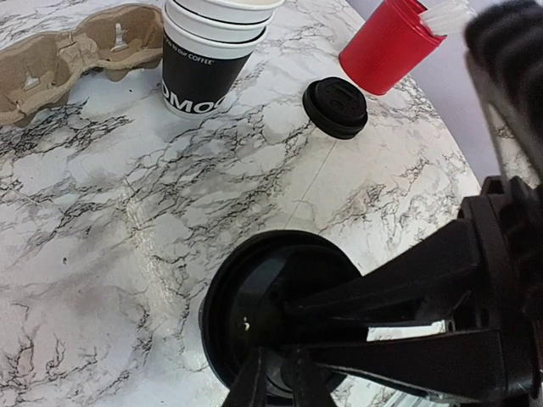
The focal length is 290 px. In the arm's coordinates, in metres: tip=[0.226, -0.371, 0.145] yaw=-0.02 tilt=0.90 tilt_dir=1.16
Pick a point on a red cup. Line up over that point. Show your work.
Red cup: pixel (393, 41)
Where the gripper would land: (207, 335)
Gap right in the picture: about 0.202 m
Gap up in the picture: about 0.354 m
Picture right, in the arm's axes = (cos(yaw), sin(yaw)) = (cos(-0.02), sin(-0.02)) = (1.000, -0.020)
Picture up, in the arm's axes = (-sin(yaw), cos(yaw)) = (0.020, 1.000)
Move = gap right * picture right + gap up * picture up = 0.202 * (1.000, -0.020) + 0.354 * (0.020, 1.000) = (0.209, 0.350) m
New position = tip + move = (0.226, -0.371) + (0.209, 0.350) = (0.435, -0.021) m
Distance to move = sqrt(0.209^2 + 0.350^2) = 0.408 m
Already lined up (within 0.02 m)? 0.408 >= 0.02, so no
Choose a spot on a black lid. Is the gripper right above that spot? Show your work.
Black lid: pixel (334, 105)
Where the gripper would land: (207, 335)
Gap right in the picture: about 0.130 m
Gap up in the picture: about 0.253 m
Picture right, in the arm's axes = (cos(yaw), sin(yaw)) = (cos(-0.02), sin(-0.02)) = (1.000, -0.020)
Picture up, in the arm's axes = (-sin(yaw), cos(yaw)) = (0.020, 1.000)
Move = gap right * picture right + gap up * picture up = 0.130 * (1.000, -0.020) + 0.253 * (0.020, 1.000) = (0.135, 0.250) m
New position = tip + move = (0.226, -0.371) + (0.135, 0.250) = (0.361, -0.121) m
Distance to move = sqrt(0.135^2 + 0.250^2) = 0.284 m
Lined up (within 0.02 m)? 0.284 >= 0.02, so no
